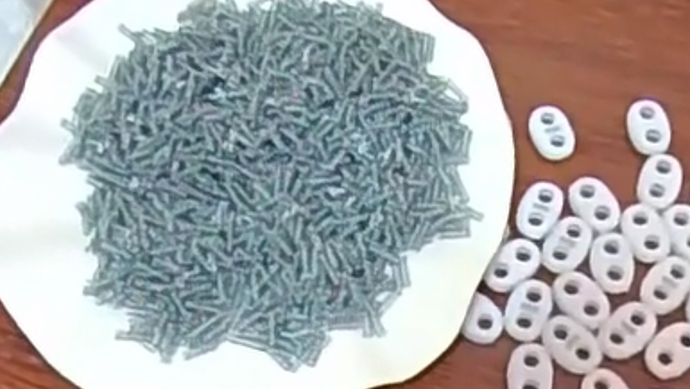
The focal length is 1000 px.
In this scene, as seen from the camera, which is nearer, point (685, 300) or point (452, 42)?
point (685, 300)

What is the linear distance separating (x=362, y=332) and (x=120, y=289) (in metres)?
0.09

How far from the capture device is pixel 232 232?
1.183 ft

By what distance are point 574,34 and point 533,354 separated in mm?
142

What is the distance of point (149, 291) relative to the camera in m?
0.35

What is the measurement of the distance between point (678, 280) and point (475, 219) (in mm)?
75

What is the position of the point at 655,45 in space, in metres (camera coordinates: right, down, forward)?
(0.128, -0.061, 0.404)

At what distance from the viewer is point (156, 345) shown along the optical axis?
1.135ft

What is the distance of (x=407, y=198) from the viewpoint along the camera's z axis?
0.36 meters

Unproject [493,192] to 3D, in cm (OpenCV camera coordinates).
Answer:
(5.3, -0.1, 35.3)

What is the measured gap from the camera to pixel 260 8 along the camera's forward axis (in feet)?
1.31

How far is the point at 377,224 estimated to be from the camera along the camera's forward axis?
1.162 ft

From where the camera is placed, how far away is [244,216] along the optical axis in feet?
1.19

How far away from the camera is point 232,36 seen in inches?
15.36

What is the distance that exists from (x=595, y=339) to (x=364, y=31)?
0.471 ft

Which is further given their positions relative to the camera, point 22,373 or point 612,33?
point 612,33

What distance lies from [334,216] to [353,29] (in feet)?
0.25

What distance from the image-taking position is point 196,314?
35.2 centimetres

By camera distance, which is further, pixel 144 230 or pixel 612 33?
pixel 612 33

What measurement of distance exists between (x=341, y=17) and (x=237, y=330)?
12.7 centimetres

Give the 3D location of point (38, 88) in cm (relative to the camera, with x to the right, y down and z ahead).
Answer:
(-11.6, -4.0, 39.1)
